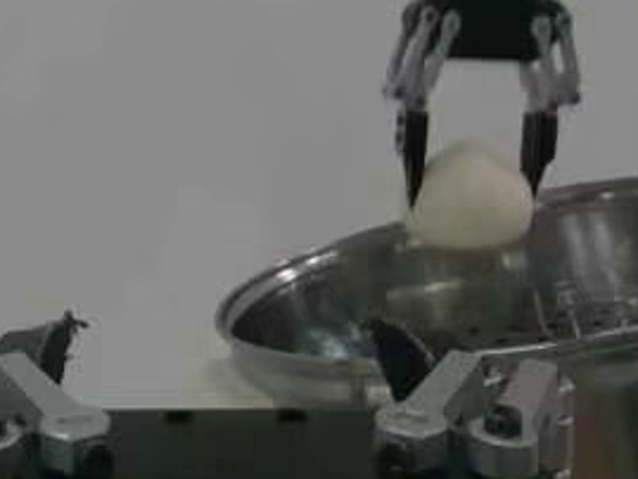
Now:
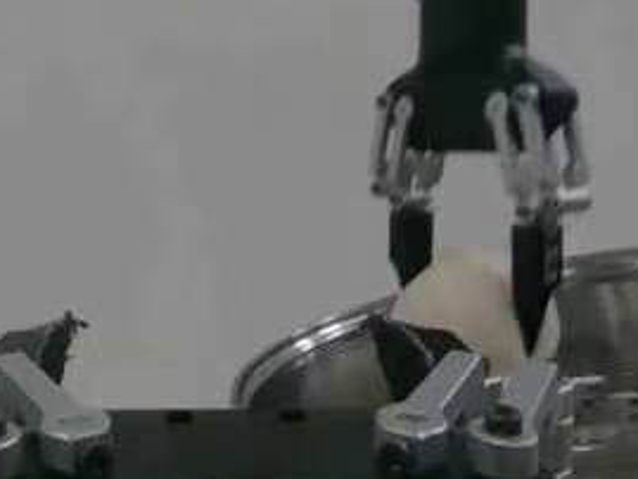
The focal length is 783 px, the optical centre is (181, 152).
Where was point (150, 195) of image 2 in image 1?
[136, 138]
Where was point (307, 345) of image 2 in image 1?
[289, 275]
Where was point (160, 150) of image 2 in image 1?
[145, 93]
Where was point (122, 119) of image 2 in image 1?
[108, 63]
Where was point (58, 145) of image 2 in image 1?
[45, 89]
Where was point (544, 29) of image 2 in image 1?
out of view
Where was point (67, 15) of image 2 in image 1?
out of view
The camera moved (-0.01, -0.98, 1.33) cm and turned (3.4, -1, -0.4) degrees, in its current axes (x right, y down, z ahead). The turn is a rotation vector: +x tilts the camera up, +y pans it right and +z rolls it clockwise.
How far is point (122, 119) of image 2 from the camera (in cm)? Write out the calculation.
Match in image 1: (108, 63)
Lens distortion: small
With the camera's turn undone = (108, 63) rotated by (-3.4, 1, 0.4) degrees = (123, 109)
Disparity in y = 109 − 119 = -10 px
Pixels from centre = 109 − 152 = -43 px
Depth = (focal length × move down − pixels from centre × move ahead) / disparity = (783 × (-0.98) − (-43) × 1.33) / (-10) = (-767.34 − (-57.19)) / (-10) = -710.15 / (-10) = 71.0 cm
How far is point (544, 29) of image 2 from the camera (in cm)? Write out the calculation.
Match in image 1: out of view, so can't triangulate
Depth ≈ 71.4 cm
